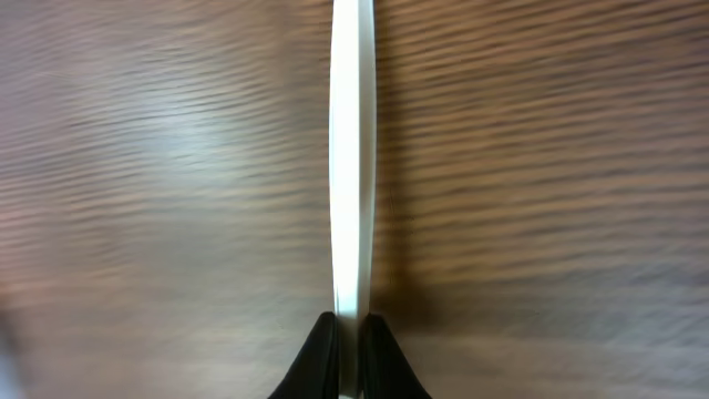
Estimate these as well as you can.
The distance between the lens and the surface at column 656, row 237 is 0.080 m.
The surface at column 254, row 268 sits 0.110 m from the camera.
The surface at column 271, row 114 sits 0.098 m from the camera.
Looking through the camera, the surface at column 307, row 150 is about 0.097 m away.
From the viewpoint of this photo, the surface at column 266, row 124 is 0.099 m away.
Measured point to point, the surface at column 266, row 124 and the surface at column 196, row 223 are 0.040 m apart.
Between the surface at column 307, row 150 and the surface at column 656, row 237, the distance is 0.085 m.
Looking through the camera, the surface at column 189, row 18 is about 0.098 m away.
